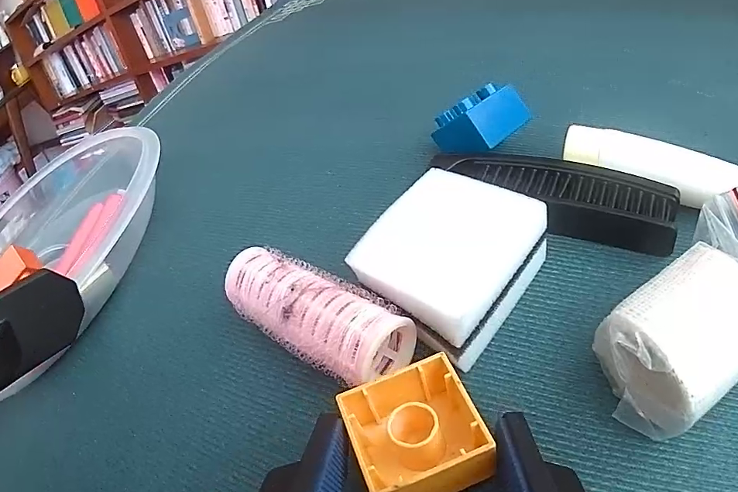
Input: Check this for me: is the white sponge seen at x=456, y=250 wider than 2 centimeters?
Output: yes
Input: can you tell me if the blue block seen at x=486, y=117 is down or up from the bagged white roll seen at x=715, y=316 in the picture?
Output: up
Input: depth check: moving the blue block seen at x=486, y=117 to the bagged white roll, does it go closer to the camera or farther from it?
Output: closer
Input: Does the bagged white roll lie closer to the camera than the cream tube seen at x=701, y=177, or farther from it?
Output: closer
Input: is the blue block seen at x=486, y=117 left or right of the cream tube in this picture?
Output: left
